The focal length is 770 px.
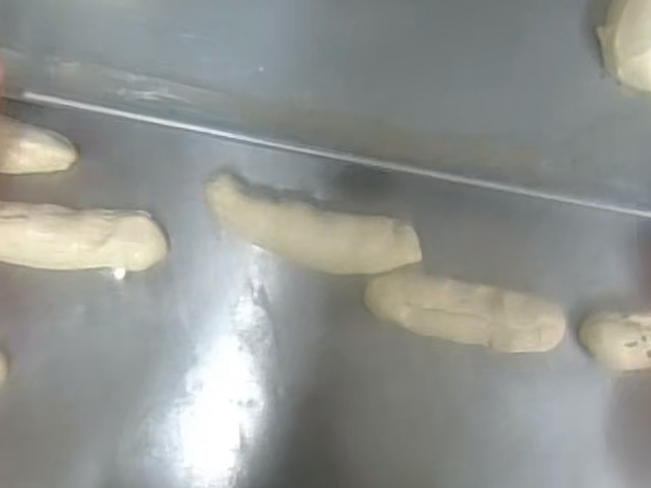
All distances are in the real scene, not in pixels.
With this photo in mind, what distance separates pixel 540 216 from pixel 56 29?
0.330 metres

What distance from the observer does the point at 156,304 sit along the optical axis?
49.9cm

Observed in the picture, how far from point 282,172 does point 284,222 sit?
4.1 centimetres

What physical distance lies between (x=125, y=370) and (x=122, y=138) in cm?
14.4

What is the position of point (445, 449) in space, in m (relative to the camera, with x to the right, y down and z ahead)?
(0.080, 0.136, 0.501)

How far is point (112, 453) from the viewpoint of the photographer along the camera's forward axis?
491 mm

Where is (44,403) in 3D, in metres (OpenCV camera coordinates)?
(-0.170, 0.098, 0.491)

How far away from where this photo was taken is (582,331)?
502 millimetres

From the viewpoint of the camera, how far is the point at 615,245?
50.5 cm

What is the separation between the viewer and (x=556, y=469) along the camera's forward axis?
0.505 meters

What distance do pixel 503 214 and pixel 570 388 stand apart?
0.126 meters

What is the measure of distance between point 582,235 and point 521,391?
113 millimetres

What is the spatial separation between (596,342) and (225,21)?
323mm

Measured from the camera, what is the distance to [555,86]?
1.698ft

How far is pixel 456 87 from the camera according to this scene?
0.520 metres

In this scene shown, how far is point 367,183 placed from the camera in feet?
1.696

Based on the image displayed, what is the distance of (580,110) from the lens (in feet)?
1.699

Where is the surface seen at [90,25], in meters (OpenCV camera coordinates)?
(-0.146, -0.138, 0.511)
